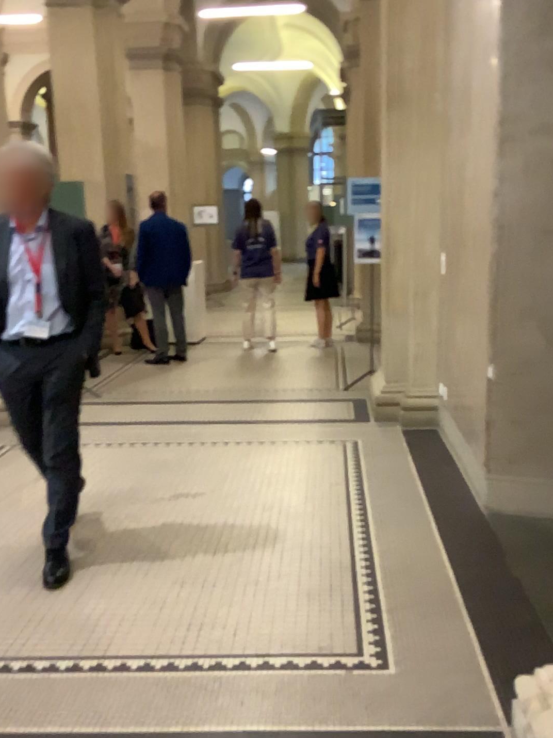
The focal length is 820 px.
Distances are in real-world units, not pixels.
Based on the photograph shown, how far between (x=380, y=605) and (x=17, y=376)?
5.73 feet

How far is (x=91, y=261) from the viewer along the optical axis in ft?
11.4

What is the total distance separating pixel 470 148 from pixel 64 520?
248 centimetres

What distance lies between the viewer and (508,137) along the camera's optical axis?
366 cm

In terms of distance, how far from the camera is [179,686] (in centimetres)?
257

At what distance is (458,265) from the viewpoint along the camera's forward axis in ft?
13.1

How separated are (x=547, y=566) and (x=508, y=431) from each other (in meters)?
0.75

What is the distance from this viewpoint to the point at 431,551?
355 cm

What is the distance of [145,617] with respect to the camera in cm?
306

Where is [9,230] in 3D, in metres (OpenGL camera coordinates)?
(-1.07, 0.56, -3.34)

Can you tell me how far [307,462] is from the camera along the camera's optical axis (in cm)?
488

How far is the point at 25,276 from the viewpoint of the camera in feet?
11.1

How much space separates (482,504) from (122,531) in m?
1.77

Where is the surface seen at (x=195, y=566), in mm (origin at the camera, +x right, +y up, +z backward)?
(-347, -848, -3496)

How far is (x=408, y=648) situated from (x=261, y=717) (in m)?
0.62

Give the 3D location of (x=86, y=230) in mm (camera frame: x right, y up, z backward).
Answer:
(-793, 581, -3470)

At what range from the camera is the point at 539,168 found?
3.68 m
